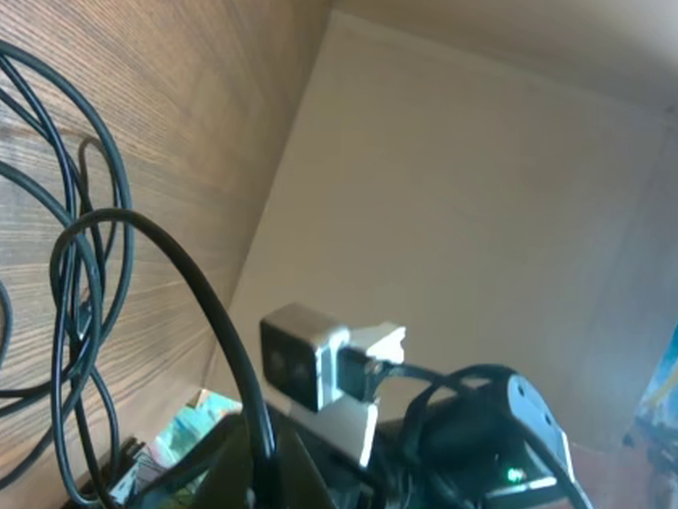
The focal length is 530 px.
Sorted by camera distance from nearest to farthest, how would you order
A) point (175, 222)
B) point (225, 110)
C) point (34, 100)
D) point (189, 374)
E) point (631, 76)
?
point (34, 100) < point (175, 222) < point (225, 110) < point (189, 374) < point (631, 76)

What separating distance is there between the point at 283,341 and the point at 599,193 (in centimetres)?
92.0

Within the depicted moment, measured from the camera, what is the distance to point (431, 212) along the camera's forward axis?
3.317ft

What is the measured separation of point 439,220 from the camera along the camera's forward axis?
1.012 meters

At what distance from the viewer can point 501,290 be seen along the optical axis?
1.025m

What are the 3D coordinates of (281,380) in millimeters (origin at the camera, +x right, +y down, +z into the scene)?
(-29, 62, 257)

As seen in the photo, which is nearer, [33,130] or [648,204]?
[33,130]

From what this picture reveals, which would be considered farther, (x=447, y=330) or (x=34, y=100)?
(x=447, y=330)

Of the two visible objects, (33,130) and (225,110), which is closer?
(33,130)

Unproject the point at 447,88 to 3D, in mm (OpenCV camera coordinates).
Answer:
(195, -304, 999)

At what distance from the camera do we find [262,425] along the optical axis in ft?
0.282

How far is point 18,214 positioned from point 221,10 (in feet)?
0.906

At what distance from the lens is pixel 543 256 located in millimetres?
1020

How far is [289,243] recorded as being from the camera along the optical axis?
1015 mm

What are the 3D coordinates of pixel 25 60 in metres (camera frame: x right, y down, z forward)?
(-0.140, -0.087, 0.219)

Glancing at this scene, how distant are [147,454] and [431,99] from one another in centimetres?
77.1

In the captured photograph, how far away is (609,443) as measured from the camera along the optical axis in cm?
106.0

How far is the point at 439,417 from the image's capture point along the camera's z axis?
0.990 feet

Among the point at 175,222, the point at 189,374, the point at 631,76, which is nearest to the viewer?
the point at 175,222

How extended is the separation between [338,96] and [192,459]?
0.866 metres

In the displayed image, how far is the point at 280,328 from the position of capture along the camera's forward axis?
9.79 inches

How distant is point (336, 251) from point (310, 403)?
0.773 m

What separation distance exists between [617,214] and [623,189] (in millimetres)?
44
